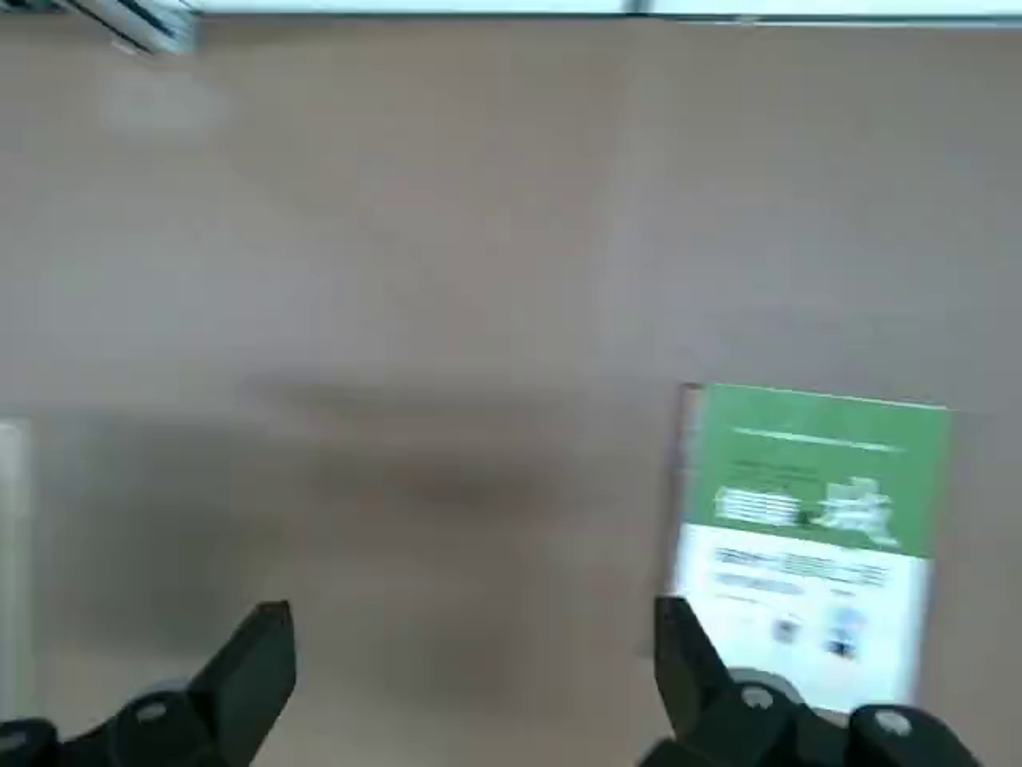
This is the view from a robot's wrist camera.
<question>Because of the green cover at column 796, row 464, which side of the frame is the safe lane, left or right?</question>
<answer>left</answer>
<question>Hit the green cover at column 796, row 464 from its left side, as seen in the image: would it move toward the picture's middle?</question>
<answer>no</answer>
<question>If someone looks at a mirrored copy of this photo, which side, right or left, should they search for the green-and-white cover at column 804, row 571?</question>
<answer>left</answer>
